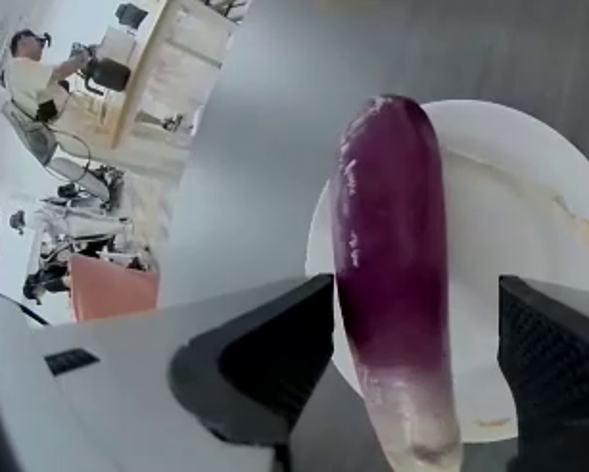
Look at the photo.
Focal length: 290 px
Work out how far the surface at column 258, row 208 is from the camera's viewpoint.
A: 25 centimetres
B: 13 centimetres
A

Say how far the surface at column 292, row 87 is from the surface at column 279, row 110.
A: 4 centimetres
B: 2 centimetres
B

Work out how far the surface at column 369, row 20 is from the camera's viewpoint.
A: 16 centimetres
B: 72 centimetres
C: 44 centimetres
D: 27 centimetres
A

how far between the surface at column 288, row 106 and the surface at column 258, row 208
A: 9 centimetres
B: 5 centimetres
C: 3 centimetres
A

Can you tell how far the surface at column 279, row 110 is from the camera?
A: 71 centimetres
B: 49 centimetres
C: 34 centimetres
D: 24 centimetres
D

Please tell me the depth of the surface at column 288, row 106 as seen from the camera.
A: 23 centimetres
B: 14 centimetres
A

